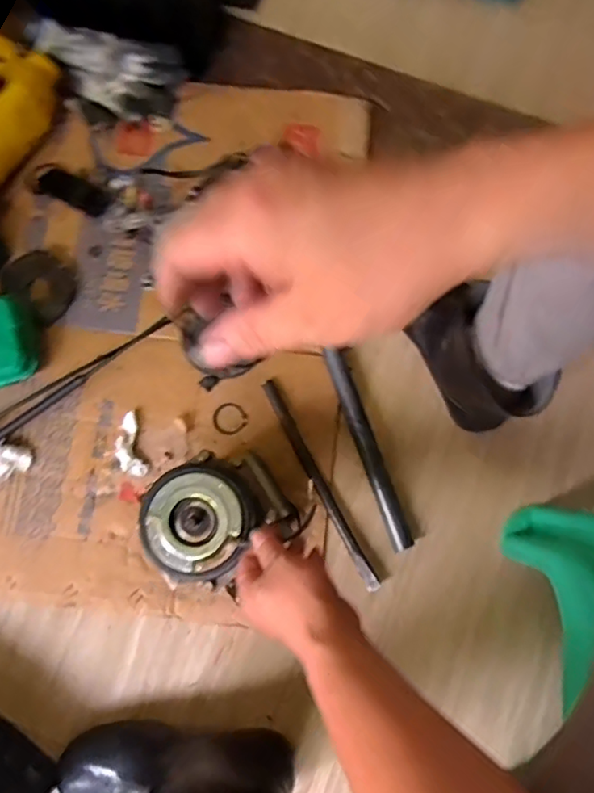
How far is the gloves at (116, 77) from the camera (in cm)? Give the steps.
Endpoints: (28, 40), (188, 76)
Actual size ≈ 21.1 cm
Size in the image = √((188 - 28)² + (76 - 40)²) = 164 px
Focal length ≈ 590 px
Distance = focal length × actual size / size in the image = 590 × 21.1 / 164 = 75.9 cm
